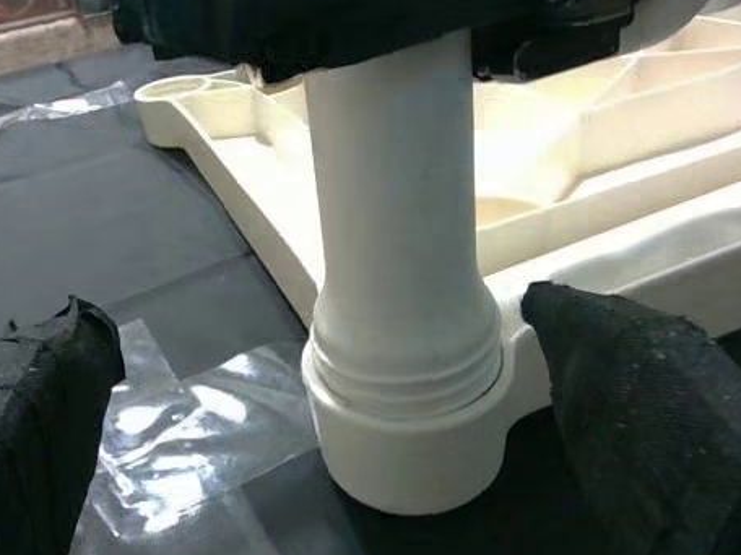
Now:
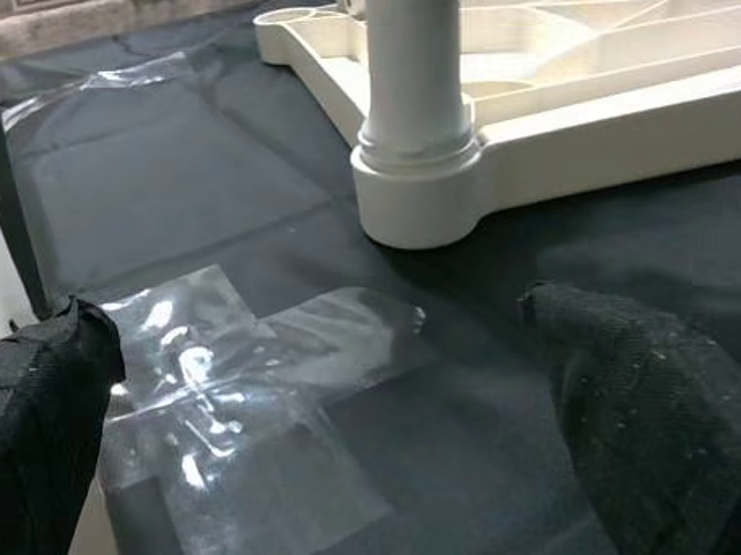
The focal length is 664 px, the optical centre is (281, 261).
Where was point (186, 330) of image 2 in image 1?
hidden
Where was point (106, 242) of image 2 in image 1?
[29, 294]
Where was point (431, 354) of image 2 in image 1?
hidden
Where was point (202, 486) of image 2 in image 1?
out of view
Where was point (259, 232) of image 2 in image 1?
[188, 280]
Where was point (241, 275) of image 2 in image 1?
[166, 329]
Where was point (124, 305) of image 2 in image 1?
hidden
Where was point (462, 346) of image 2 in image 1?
hidden
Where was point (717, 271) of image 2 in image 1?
hidden
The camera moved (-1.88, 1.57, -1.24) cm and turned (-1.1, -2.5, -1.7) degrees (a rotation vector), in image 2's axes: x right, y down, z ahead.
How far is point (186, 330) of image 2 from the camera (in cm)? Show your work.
In image 1: hidden, so can't triangulate
Estimated depth ≈ 25.7 cm
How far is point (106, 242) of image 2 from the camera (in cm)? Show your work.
In image 1: (29, 294)
Lens distortion: small
Corrected for the turn = (29, 294) rotated by (1.1, 2.5, 1.7) degrees = (61, 274)
Parallax in x = 61 − 106 = -45 px
Pixels from centre = 61 − 281 = -220 px
Depth = (focal length × move right − pixels from centre × move ahead) / parallax = (664 × (-1.88) − (-220) × (-1.24)) / (-45) = (-1248.32 − 272.8) / (-45) = -1521.12 / (-45) = 33.8 cm
